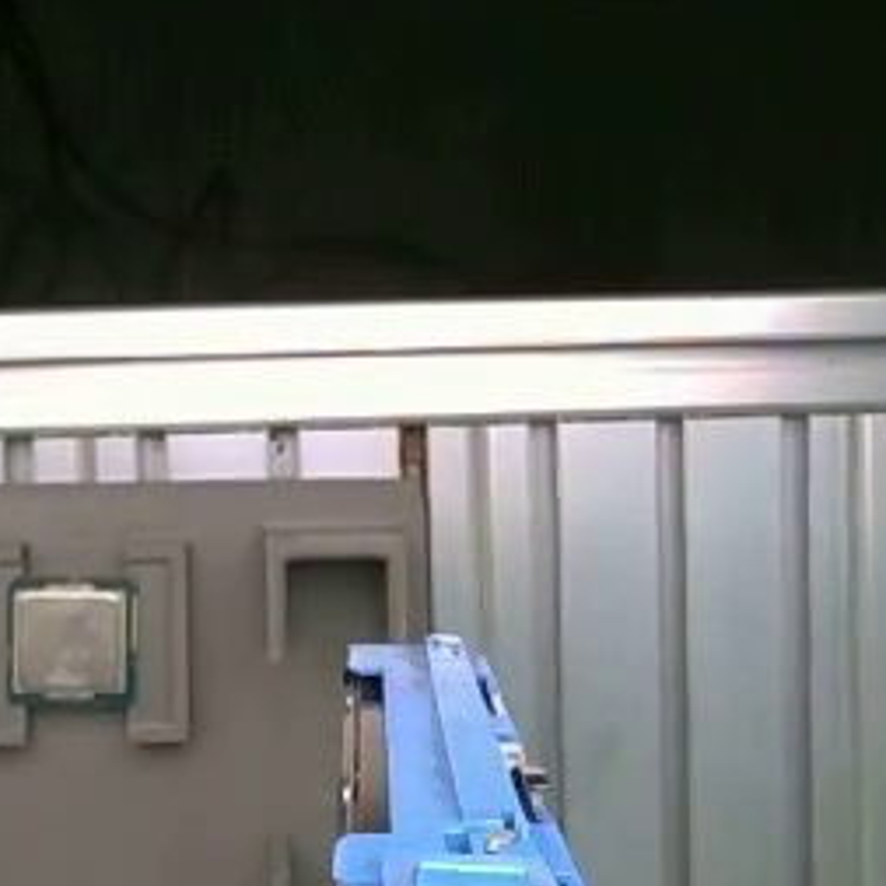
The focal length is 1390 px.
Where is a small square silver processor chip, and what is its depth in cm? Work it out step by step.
Pixel: (68, 625)
Edges: (12, 642), (131, 642)
Size in the image = 131 − 12 = 119 px
True size ≈ 3.4 cm
Depth = focal length × true size / size in the image = 1390 × 3.4 / 119 = 39.7 cm
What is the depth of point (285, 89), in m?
1.254
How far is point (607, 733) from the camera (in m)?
0.434
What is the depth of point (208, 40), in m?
1.247
